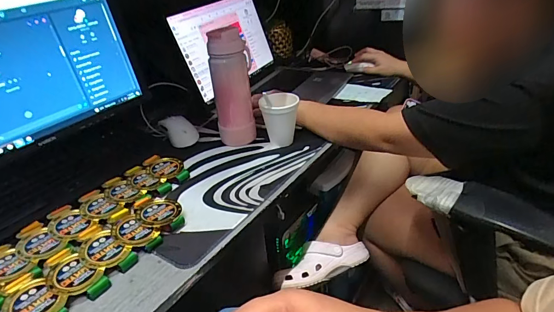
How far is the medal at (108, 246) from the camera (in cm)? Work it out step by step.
Opposite edges: (88, 265), (116, 239)
True span ~ 5.2 cm
Span in the image = sqrt((116 - 88)**2 + (265 - 239)**2) = 38 px
Focal length ~ 360 px
Distance = focal length * true span / span in the image = 360 * 5.2 / 38 = 49.3 cm
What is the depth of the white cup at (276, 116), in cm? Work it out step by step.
Opposite edges: (278, 92), (279, 147)
True span ~ 10.9 cm
Span in the image = sqrt((279 - 278)**2 + (147 - 92)**2) = 55 px
Distance = focal length * true span / span in the image = 360 * 10.9 / 55 = 71.3 cm
